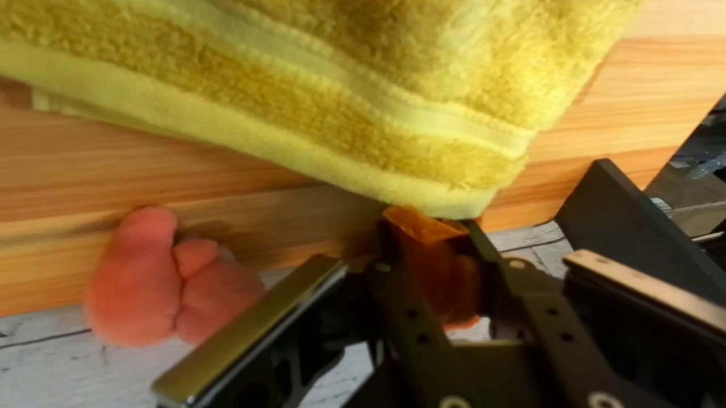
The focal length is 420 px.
**I need to know if the surface at <547, 94> is closer than 6 centimetres to the camera.**
No

**Tell which is farther away: the surface at <421, 88> or the surface at <704, 70>. Answer in a sentence.**
Of the surface at <421, 88> and the surface at <704, 70>, the one farther from the camera is the surface at <704, 70>.

**What's the distance from my viewpoint to the yellow towel located at <340, 102>? Answer in a sentence.**
Along the camera's viewing axis, the yellow towel located at <340, 102> is 10.9 centimetres out.

**I want to know how far the surface at <169, 147> is from the camera. Tell me briefly.**
The surface at <169, 147> is at a depth of 12.7 centimetres.

**In this picture, how far from the camera is the surface at <143, 162>? Answer in a sentence.**
The surface at <143, 162> appears at a camera distance of 12.8 centimetres.

**Tell me how far into the scene the surface at <328, 271> sits, measured from the camera. Answer in a sentence.**
Relative to the camera, the surface at <328, 271> sits at a depth of 12.1 centimetres.

